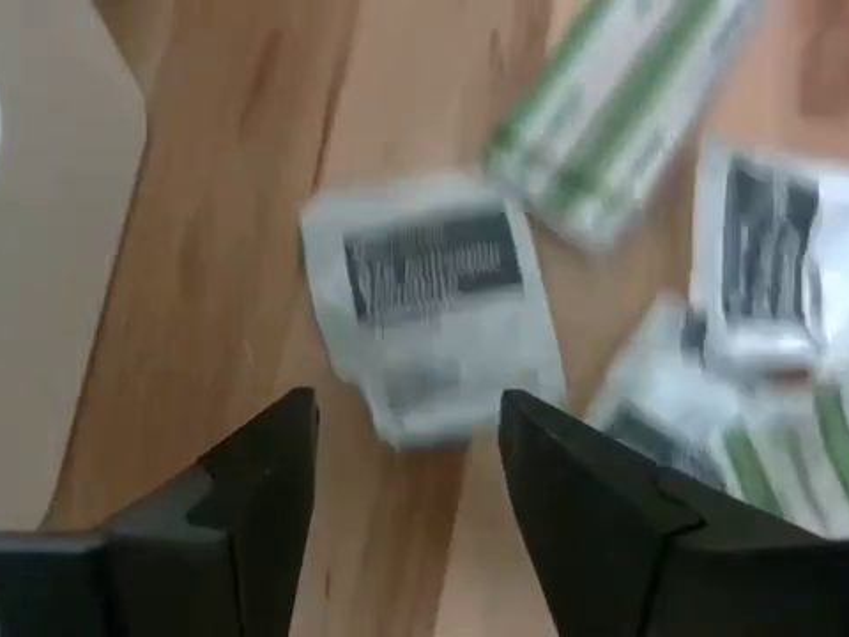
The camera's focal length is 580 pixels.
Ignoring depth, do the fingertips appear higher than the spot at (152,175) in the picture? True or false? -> false
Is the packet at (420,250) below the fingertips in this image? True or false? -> false
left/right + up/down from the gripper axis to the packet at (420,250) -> 0.2 centimetres right, 2.7 centimetres up
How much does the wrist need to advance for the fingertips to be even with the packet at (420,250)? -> 2.7 centimetres
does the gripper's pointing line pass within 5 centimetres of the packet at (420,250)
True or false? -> true
